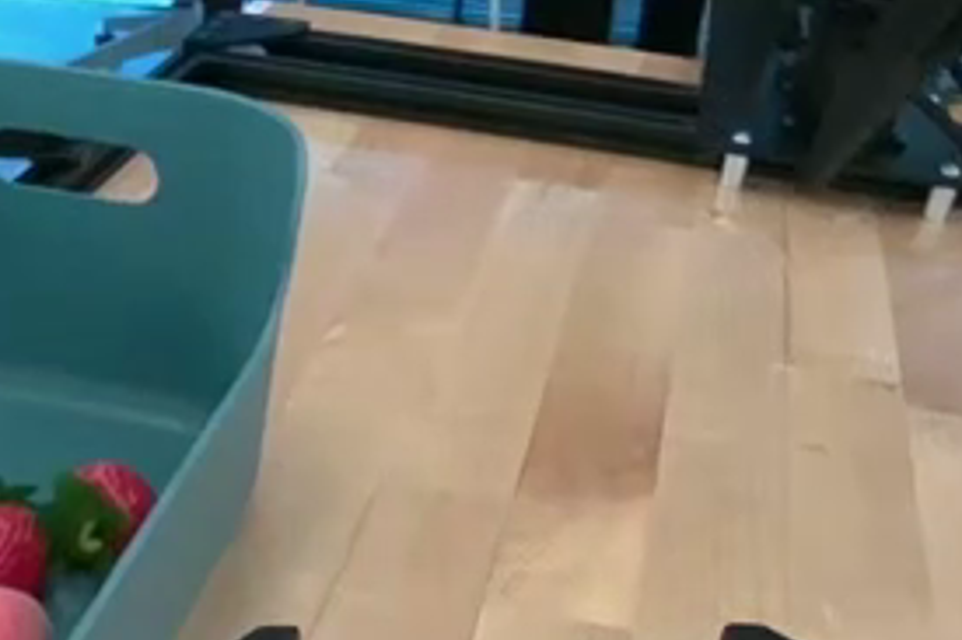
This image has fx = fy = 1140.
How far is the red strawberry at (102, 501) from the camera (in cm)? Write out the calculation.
True size ≈ 3.3 cm
Endpoints: (61, 557), (128, 467)
Size in the image = sqrt((128 - 61)^2 + (557 - 467)^2) = 112 px
Depth = focal length * true size / size in the image = 1140 * 3.3 / 112 = 33.6 cm
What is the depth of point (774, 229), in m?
0.567
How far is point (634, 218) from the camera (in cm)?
56.8
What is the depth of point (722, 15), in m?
0.324
